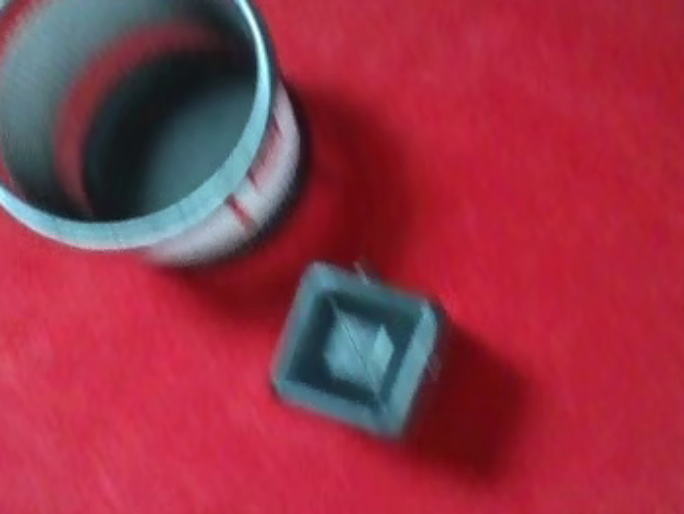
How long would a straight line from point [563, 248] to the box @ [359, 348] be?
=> 3.6 in
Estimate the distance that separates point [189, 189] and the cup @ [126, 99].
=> 1.4 in
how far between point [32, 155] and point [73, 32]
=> 1.6 in
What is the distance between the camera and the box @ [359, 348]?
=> 13.2 in
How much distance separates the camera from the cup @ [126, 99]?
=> 15.5 in
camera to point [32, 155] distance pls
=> 14.1 in
